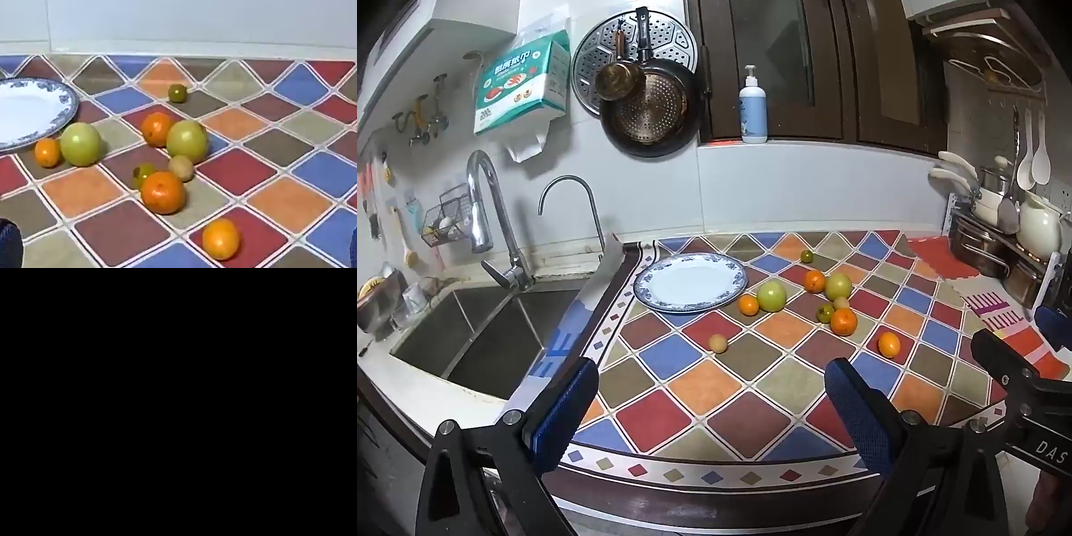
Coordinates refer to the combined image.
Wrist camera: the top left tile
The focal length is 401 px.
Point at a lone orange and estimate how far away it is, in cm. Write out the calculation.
Location: (221, 237)
Edge pixels: (205, 252), (237, 228)
Span in pixels = sqrt((237 - 205)^2 + (252 - 228)^2) = 40 px
Physical span: about 3.4 cm
Depth = focal length * physical span / span in pixels = 401 * 3.4 / 40 = 34.1 cm
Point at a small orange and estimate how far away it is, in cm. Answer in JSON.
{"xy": [46, 152], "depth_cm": 42.8}
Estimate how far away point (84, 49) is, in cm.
65.9
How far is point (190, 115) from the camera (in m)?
0.554
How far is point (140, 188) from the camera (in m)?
0.393
